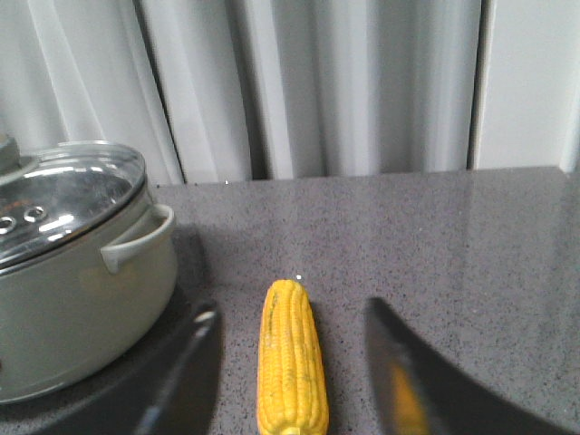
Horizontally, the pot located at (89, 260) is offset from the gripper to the left.
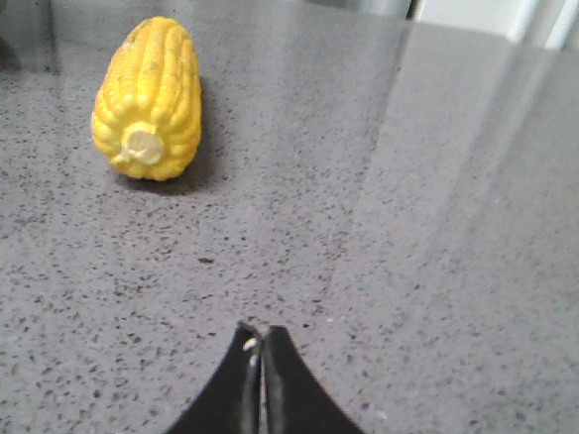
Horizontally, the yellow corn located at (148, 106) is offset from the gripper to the left.
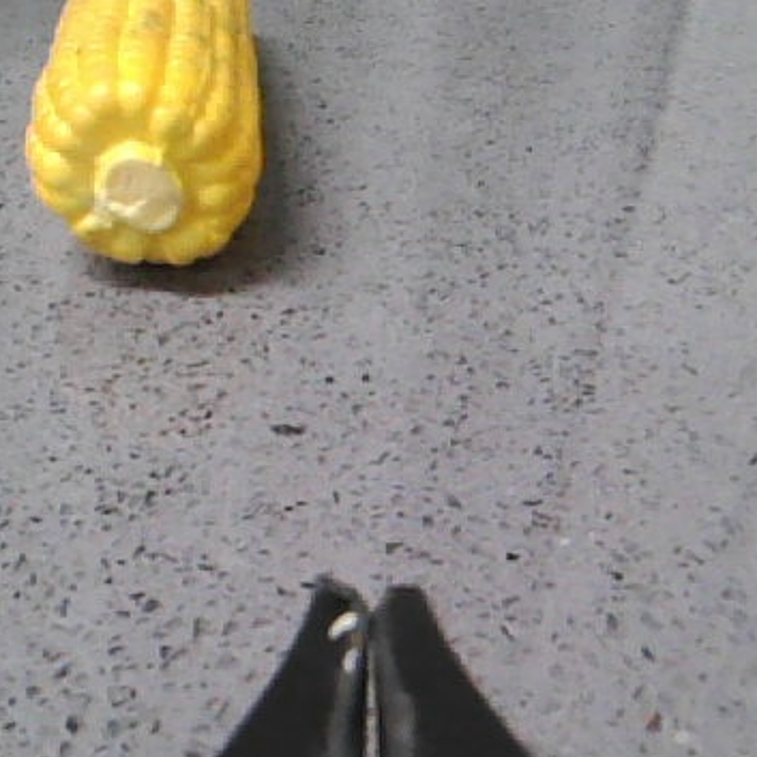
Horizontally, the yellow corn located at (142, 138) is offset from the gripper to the left.
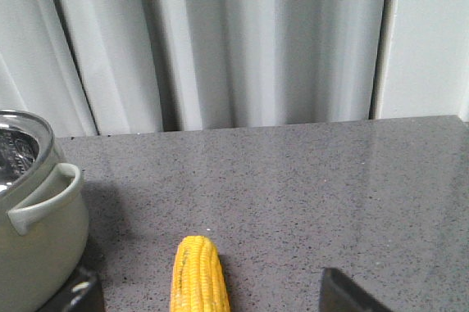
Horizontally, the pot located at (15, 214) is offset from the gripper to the left.
